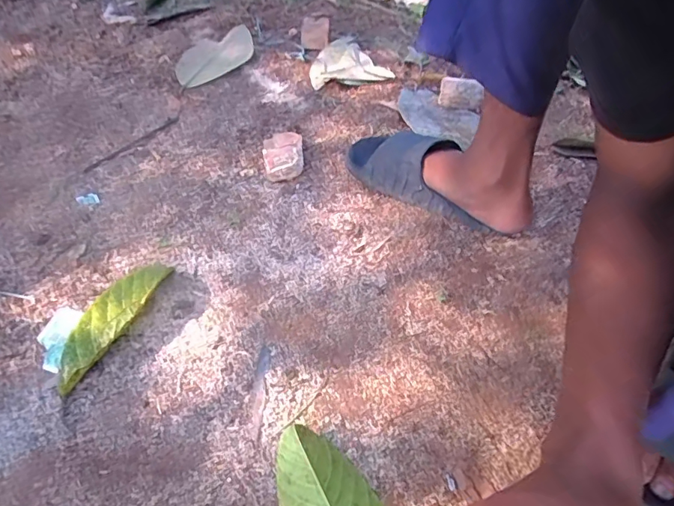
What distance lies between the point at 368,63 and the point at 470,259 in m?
0.561

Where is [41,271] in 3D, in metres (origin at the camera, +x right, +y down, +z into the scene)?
(-0.373, 0.023, 0.612)

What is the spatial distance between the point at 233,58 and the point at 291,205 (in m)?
0.466

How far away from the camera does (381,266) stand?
2.046ft

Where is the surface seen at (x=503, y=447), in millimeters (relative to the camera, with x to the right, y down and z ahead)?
(161, 189, 469)

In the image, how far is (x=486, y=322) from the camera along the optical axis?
566mm

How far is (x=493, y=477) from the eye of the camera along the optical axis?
45.0 centimetres

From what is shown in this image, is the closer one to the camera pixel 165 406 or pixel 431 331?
pixel 165 406

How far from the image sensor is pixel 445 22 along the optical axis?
525 millimetres

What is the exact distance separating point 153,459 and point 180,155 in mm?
483

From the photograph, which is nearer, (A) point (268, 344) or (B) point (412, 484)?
(B) point (412, 484)

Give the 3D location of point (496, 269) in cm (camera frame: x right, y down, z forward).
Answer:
(20.4, 2.1, 62.0)

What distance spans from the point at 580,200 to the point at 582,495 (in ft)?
1.819

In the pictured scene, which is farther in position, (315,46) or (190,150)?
(315,46)

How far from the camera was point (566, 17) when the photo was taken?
47.0cm

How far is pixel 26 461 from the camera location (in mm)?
463

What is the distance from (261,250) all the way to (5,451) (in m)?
0.342

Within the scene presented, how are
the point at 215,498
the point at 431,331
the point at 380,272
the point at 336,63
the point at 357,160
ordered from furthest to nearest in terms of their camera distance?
1. the point at 336,63
2. the point at 357,160
3. the point at 380,272
4. the point at 431,331
5. the point at 215,498

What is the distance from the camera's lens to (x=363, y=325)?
1.850 ft

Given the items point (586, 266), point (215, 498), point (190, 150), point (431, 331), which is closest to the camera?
point (586, 266)

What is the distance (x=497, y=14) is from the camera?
491 mm

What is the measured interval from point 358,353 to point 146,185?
416 mm

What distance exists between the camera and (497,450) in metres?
0.467
